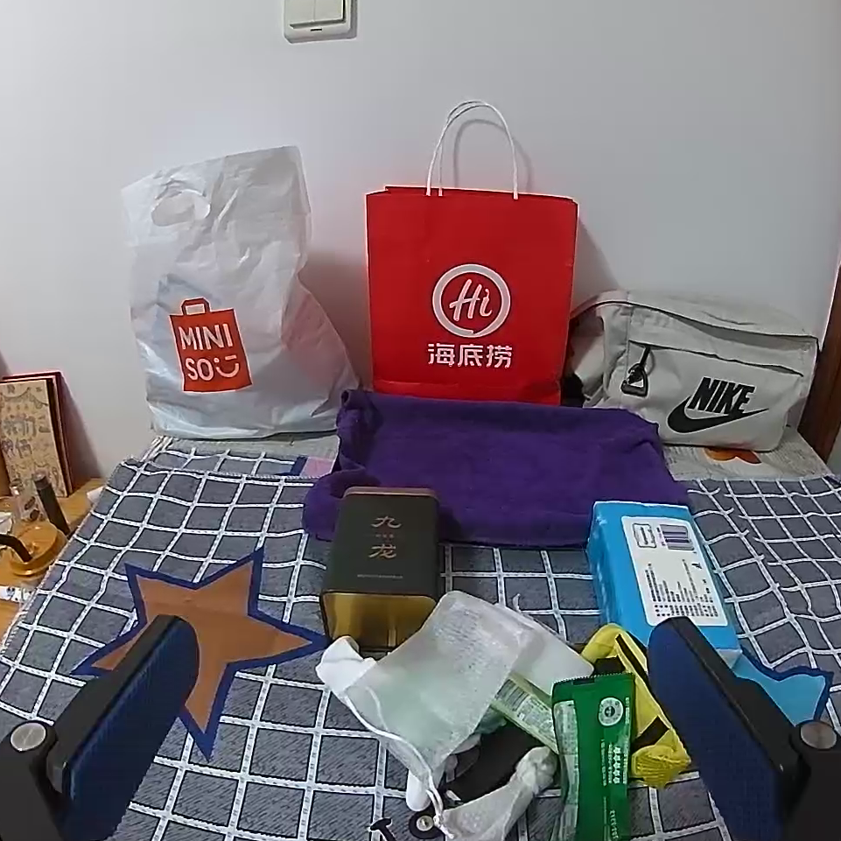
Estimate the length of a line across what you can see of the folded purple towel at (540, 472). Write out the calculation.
Physical span ≈ 34.5 cm
Edge pixels: (333, 465), (674, 478)
Span in the image = √((674 − 333)² + (478 − 465)²) = 341 px
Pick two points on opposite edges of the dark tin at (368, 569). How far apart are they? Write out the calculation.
Physical span ≈ 7.8 cm
Edge pixels: (326, 567), (440, 575)
Span in the image = √((440 − 326)² + (575 − 567)²) = 114 px
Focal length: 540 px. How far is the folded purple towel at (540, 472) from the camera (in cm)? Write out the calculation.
Depth = focal length × physical span / span in the image = 540 × 34.5 / 341 = 54.6 cm
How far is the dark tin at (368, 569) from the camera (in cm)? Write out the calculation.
Depth = focal length × physical span / span in the image = 540 × 7.8 / 114 = 36.9 cm
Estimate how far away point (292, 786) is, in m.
0.279
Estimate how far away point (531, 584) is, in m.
0.431
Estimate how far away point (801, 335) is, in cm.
56.9
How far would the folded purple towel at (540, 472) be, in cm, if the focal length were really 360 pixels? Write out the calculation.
Depth = focal length × physical span / span in the image = 360 × 34.5 / 341 = 36.4 cm
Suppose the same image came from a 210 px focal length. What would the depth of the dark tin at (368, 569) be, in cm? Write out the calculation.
Depth = focal length × physical span / span in the image = 210 × 7.8 / 114 = 14.4 cm
